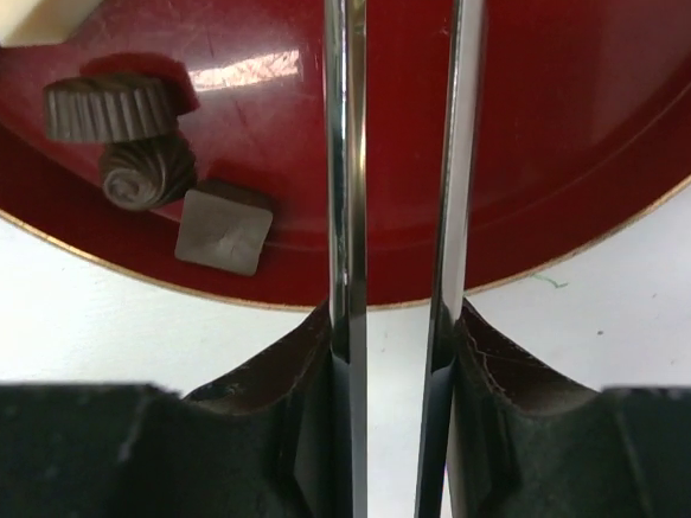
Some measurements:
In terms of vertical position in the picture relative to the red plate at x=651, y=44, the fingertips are further down.
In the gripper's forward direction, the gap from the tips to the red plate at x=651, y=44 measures 7.0 centimeters.
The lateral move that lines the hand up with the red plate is 8.3 centimeters to the right.
